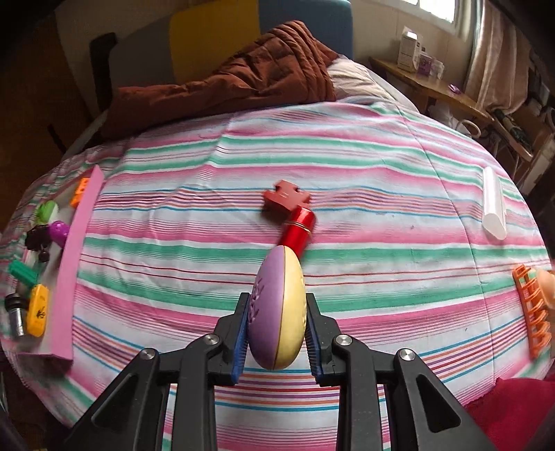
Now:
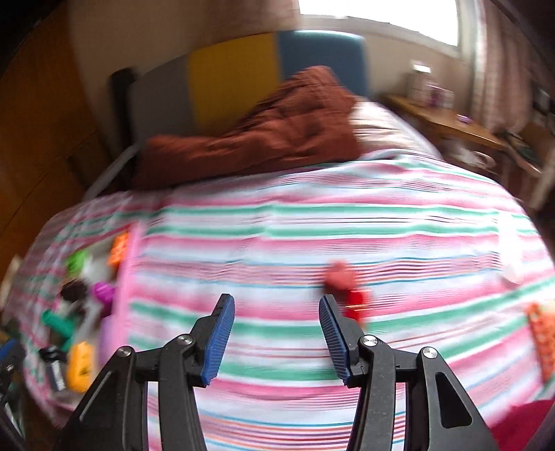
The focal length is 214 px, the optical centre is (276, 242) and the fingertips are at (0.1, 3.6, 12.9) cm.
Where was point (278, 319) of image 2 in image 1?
[213, 241]
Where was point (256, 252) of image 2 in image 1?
[203, 180]
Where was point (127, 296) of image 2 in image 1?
[80, 234]
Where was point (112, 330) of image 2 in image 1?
[62, 267]
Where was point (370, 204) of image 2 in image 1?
[333, 138]
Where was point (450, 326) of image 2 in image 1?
[420, 268]
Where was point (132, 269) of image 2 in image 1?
[87, 208]
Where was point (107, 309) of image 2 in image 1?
[63, 250]
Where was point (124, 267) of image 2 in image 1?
[80, 207]
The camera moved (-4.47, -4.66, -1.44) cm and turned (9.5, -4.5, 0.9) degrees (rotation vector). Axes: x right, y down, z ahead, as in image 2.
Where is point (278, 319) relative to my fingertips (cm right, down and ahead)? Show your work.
In image 1: (213, 241)
Lens distortion: small
With the camera's turn undone = (213, 241) rotated by (-9.5, 4.5, -0.9) degrees = (230, 277)
Disparity in x = 230 − 278 = -48 px
Pixels from centre = 230 − 276 = -46 px
Depth = (focal length × move right − pixels from centre × move ahead) ÷ disparity = (214 × (-4.47) − (-46) × (-1.44)) ÷ (-48) = (-956.58 − 66.24) ÷ (-48) = -1022.82 ÷ (-48) = 21.3 cm
Right of the camera ≈ 0.2 cm
Down from the camera ≈ 8.0 cm
From the fingertips = (right, down, depth) − fingertips = (0.2, 8.0, 21.3) − (0.1, 3.6, 12.9) = (0.1, 4.4, 8.4) cm
Between the fingers? no
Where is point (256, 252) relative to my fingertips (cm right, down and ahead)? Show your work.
In image 1: (203, 180)
Lens distortion: too large to triangulate
Depth ≈ 26.8 cm
Right of the camera = (x − centre x) × depth ÷ focal length = (256 − 276) × 26.8 ÷ 214 = -2.5 cm
Down from the camera = (y − centre y) × depth ÷ focal length = (252 − 242) × 26.8 ÷ 214 = 1.3 cm
From the fingertips = (right, down, depth) − fingertips = (-2.5, 1.3, 26.8) − (0.1, 3.6, 12.9) = (-2.6, -2.3, 13.9) cm
Between the fingers? no
